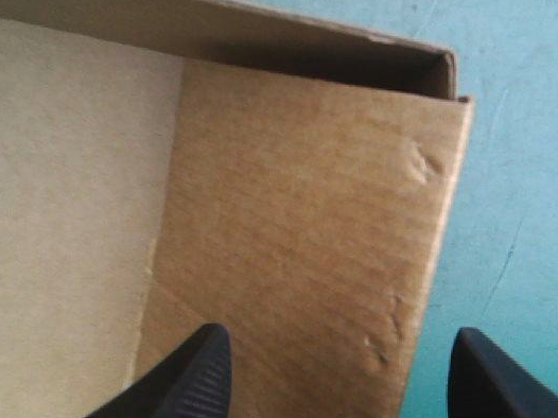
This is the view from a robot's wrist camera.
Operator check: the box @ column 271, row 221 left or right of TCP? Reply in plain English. I'm going with left.
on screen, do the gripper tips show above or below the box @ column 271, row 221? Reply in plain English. In the photo, the gripper tips are below the box @ column 271, row 221.
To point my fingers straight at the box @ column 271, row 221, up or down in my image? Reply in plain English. Nudge it up.
